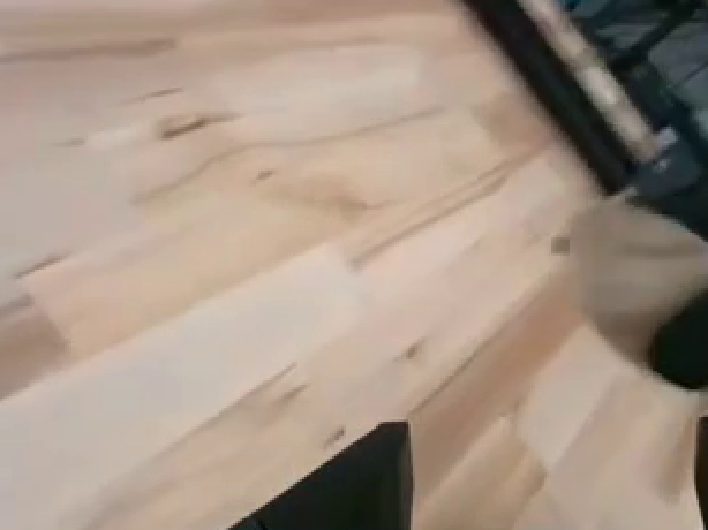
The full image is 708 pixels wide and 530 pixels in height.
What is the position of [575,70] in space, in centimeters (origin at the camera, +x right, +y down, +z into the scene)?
(21.5, -18.9, 71.4)

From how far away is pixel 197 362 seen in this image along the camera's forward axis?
32.8 centimetres

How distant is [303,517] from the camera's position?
2.92 inches

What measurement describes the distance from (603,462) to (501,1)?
0.438 meters

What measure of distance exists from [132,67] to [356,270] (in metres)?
0.147

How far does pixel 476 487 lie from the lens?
14.80 inches

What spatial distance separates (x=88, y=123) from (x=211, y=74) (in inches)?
3.38

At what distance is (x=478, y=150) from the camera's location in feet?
1.820

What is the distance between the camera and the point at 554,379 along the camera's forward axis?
1.519ft

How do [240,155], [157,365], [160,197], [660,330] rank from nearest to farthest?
[660,330] → [157,365] → [160,197] → [240,155]

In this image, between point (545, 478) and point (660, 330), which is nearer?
point (660, 330)

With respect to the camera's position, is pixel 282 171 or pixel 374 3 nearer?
pixel 282 171

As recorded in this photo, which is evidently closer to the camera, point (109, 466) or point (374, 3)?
point (109, 466)

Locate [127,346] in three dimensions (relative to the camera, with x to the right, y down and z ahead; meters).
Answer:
(-0.088, 0.033, 0.315)

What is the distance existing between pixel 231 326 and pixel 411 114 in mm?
242

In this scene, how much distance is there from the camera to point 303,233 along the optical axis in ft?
1.325

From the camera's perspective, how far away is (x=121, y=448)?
29.1 cm

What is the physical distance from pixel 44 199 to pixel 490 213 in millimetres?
289

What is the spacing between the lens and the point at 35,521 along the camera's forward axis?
0.263 metres

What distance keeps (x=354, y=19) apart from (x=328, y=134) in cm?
13.0

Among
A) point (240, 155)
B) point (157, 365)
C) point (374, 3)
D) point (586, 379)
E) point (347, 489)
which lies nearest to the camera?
point (347, 489)

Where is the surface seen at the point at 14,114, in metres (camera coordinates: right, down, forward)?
(-0.139, -0.062, 0.345)

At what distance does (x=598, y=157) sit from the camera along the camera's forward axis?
652 millimetres
